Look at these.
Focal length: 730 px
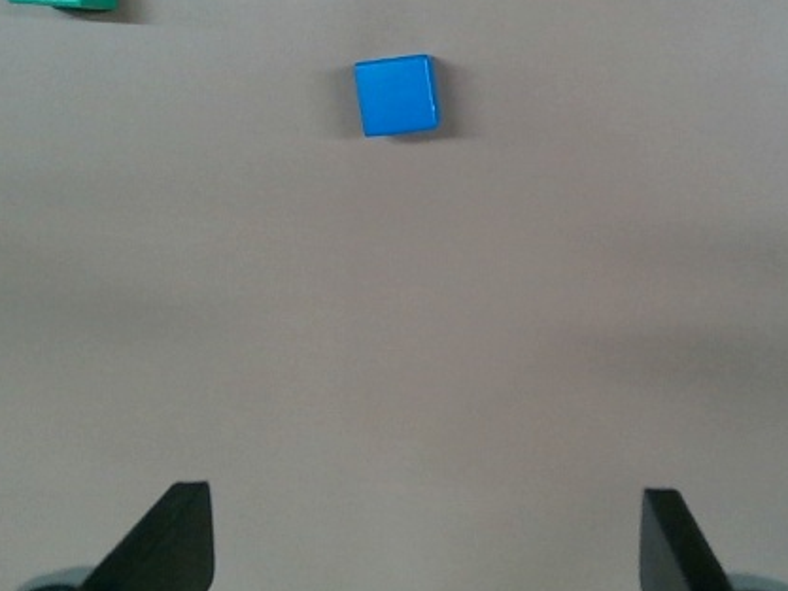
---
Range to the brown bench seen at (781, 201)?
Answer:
roughly 0.550m
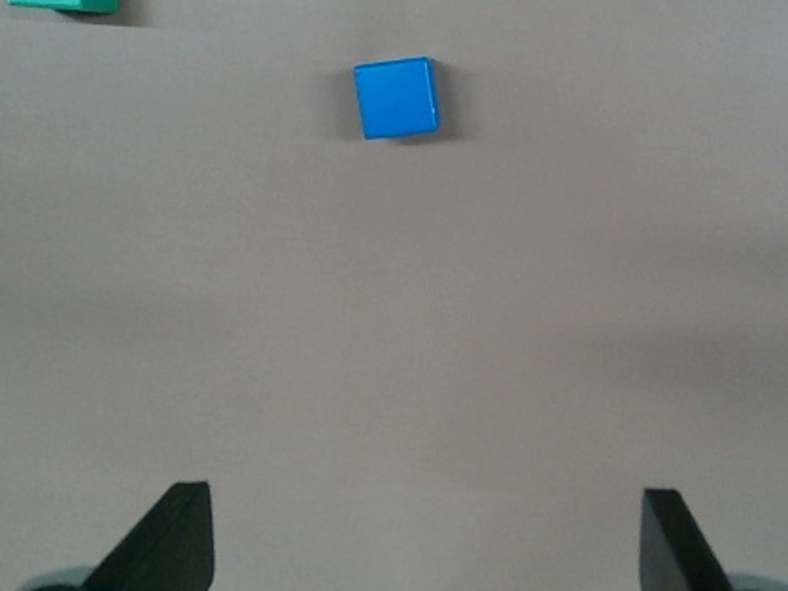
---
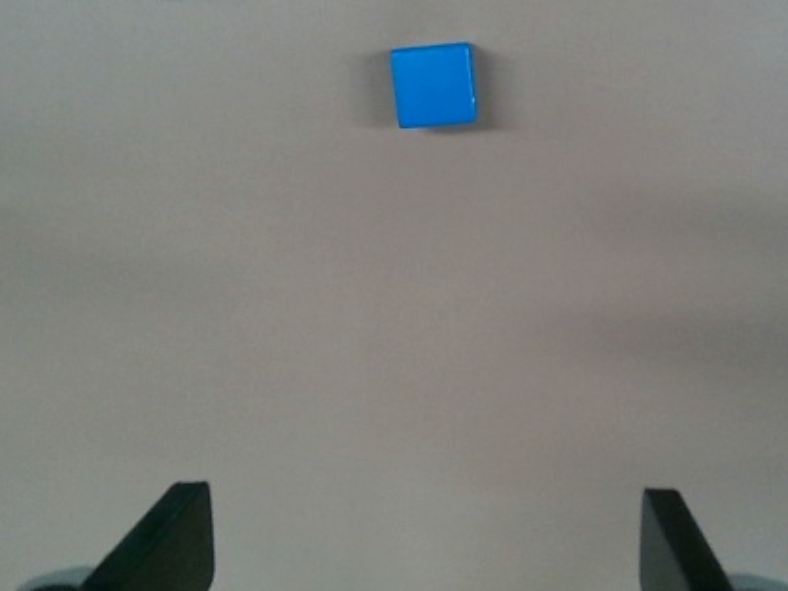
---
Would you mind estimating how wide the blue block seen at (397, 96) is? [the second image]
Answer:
roughly 0.054m
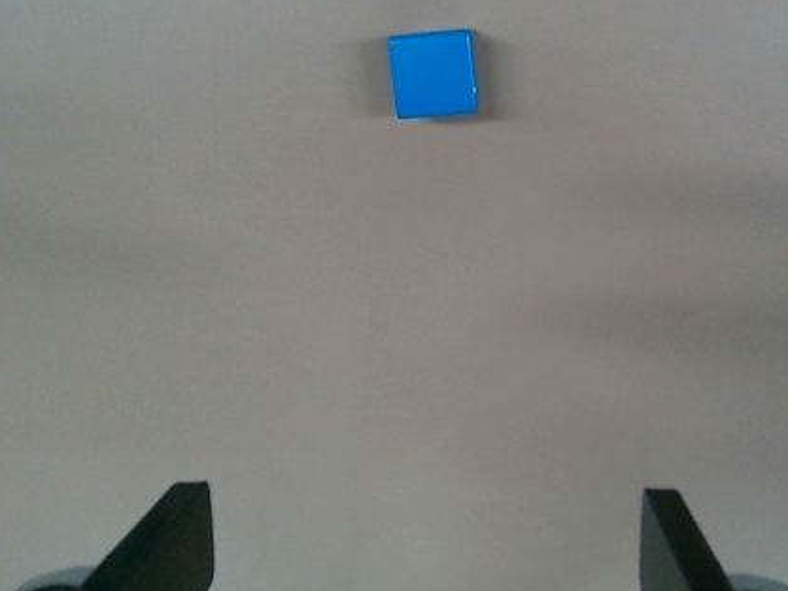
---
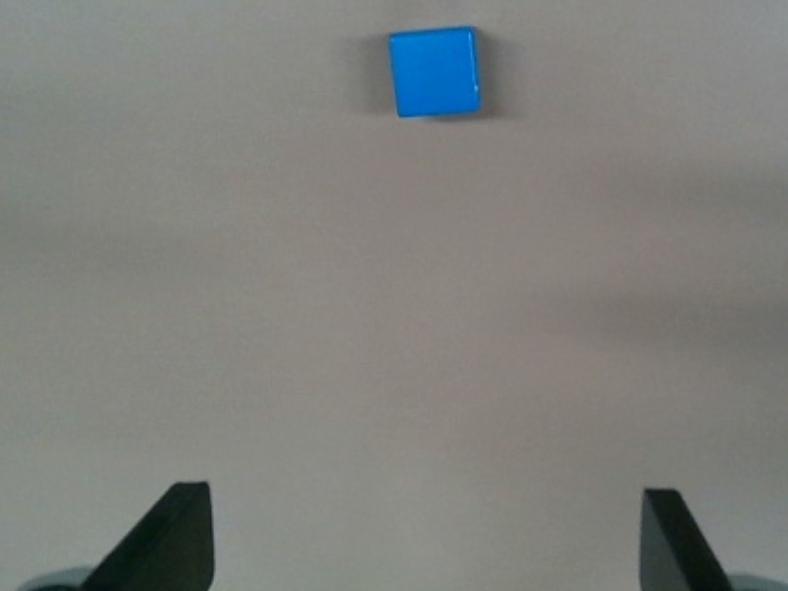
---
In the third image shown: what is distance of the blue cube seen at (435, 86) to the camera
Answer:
roughly 0.459m
